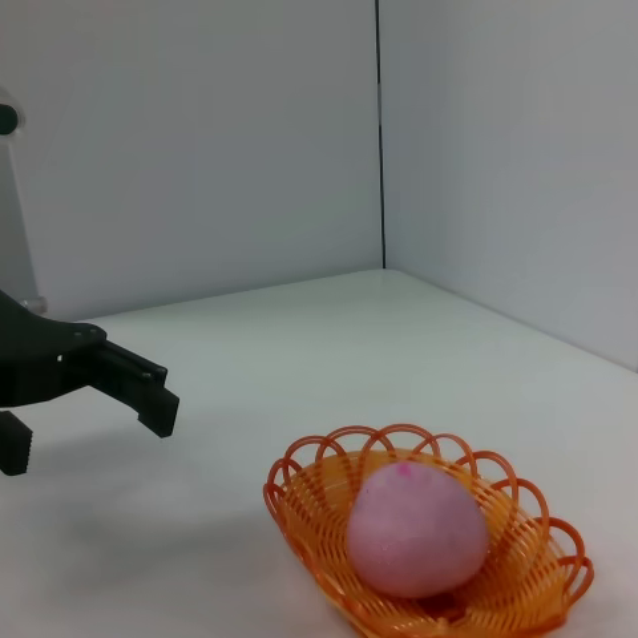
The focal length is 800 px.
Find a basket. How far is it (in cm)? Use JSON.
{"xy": [303, 499], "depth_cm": 43.7}
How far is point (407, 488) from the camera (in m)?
0.377
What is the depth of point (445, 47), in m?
0.760
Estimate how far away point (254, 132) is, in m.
0.854
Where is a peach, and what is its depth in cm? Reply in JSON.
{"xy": [416, 531], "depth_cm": 36.6}
